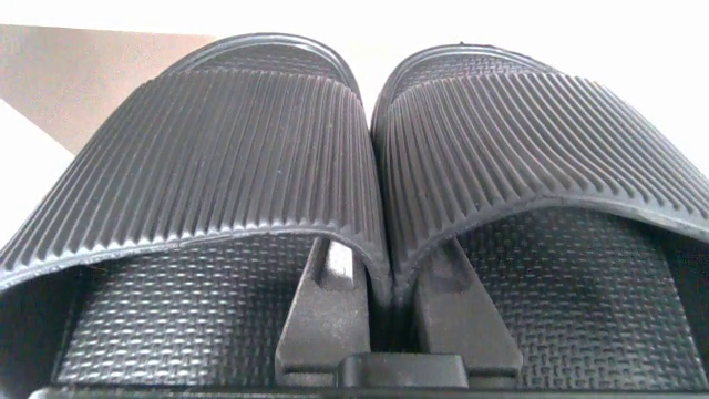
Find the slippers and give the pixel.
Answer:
(245, 144)

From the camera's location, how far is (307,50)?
0.163 m
